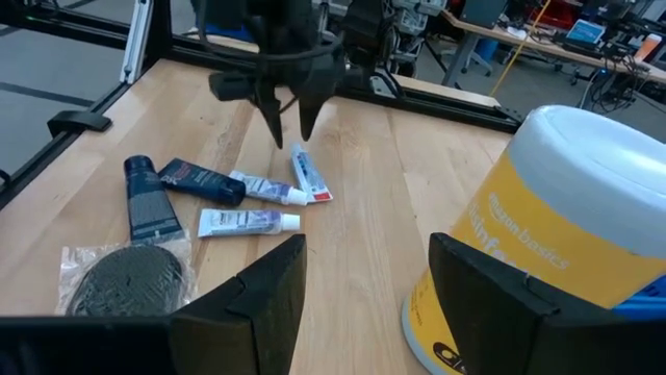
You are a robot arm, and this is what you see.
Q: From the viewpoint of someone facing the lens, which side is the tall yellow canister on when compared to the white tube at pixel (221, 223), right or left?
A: Left
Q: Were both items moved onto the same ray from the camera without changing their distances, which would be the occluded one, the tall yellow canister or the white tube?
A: The white tube
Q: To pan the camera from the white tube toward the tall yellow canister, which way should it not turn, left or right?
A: Left
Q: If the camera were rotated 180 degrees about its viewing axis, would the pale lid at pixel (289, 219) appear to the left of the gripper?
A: No
